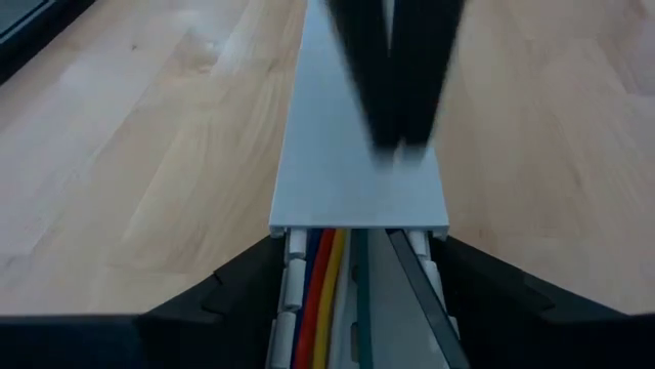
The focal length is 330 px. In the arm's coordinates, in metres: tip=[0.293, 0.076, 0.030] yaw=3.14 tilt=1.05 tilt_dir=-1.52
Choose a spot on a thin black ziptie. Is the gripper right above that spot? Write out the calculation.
Thin black ziptie: at (426, 292)
Going straight down, the gripper lands at: (360, 245)
Offset right in the image ≈ 0.016 m
Offset up in the image ≈ -0.022 m
Image right, in the arm's axes = (cos(yaw), sin(yaw)) = (cos(3.14), sin(3.14)) = (-1.000, 0.002)
Image up, in the arm's axes = (-sin(yaw), cos(yaw)) = (-0.002, -1.000)
Move = offset right × image right + offset up × image up = 0.016 × (-1.000, 0.002) + (-0.022) × (-0.002, -1.000) = (-0.016, 0.022) m
New position = tip + move = (0.293, 0.076) + (-0.016, 0.022) = (0.277, 0.098) m
Distance to move = √((-0.016)² + 0.022²) = 0.027 m
Lined up (within 0.02 m)? 0.027 ≥ 0.02, so no
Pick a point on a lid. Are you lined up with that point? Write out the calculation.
Lid: at (357, 154)
Going straight down, the gripper lands at: (360, 245)
Offset right in the image ≈ 0.001 m
Offset up in the image ≈ 0.022 m
Image right, in the arm's axes = (cos(yaw), sin(yaw)) = (cos(3.14), sin(3.14)) = (-1.000, 0.002)
Image up, in the arm's axes = (-sin(yaw), cos(yaw)) = (-0.002, -1.000)
Move = offset right × image right + offset up × image up = 0.001 × (-1.000, 0.002) + 0.022 × (-0.002, -1.000) = (-0.001, -0.022) m
New position = tip + move = (0.293, 0.076) + (-0.001, -0.022) = (0.292, 0.054) m
Distance to move = √((-0.001)² + (-0.022)²) = 0.022 m
Lined up (within 0.02 m)? 0.022 ≥ 0.02, so no
